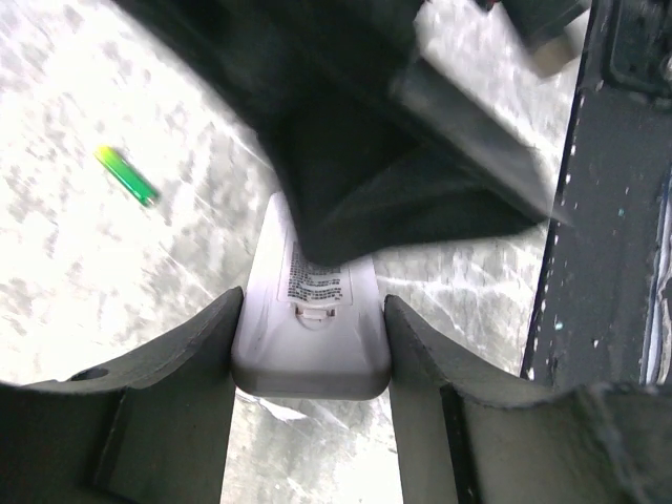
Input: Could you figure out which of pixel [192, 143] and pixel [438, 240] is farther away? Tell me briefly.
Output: Of pixel [192, 143] and pixel [438, 240], the more distant from the viewpoint is pixel [192, 143].
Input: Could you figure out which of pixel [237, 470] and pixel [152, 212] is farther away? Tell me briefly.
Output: Of pixel [237, 470] and pixel [152, 212], the more distant from the viewpoint is pixel [152, 212].
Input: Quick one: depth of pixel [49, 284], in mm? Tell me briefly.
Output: Pixel [49, 284] has a depth from the camera of 217 millimeters.
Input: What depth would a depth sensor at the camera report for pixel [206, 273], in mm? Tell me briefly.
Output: From where the picture was taken, pixel [206, 273] is about 224 millimeters away.
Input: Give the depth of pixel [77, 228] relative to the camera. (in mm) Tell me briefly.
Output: Pixel [77, 228] is at a depth of 226 millimeters.
